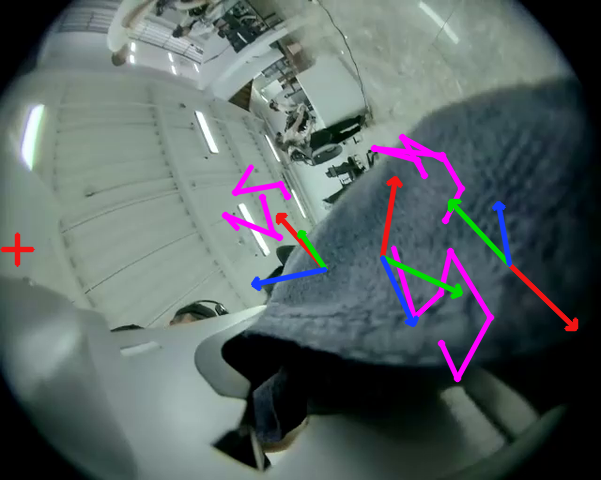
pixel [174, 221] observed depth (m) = 1.8
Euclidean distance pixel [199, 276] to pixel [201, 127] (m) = 3.1
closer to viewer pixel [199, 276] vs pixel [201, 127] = pixel [199, 276]
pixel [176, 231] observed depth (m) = 1.8
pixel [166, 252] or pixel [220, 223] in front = pixel [166, 252]
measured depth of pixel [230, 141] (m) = 3.3
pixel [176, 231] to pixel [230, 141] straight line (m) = 3.0
